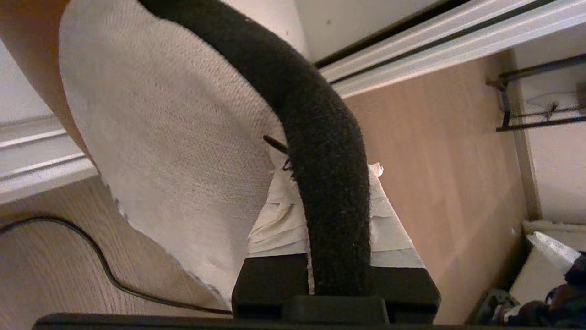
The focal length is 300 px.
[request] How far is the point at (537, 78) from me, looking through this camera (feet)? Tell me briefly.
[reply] Roughly 6 feet from the viewpoint.
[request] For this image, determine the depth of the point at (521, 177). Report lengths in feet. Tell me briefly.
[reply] About 6 feet.
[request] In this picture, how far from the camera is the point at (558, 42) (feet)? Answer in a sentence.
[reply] I'd say 5 feet.
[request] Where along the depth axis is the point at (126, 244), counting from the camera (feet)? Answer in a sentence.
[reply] I'd say 2 feet.
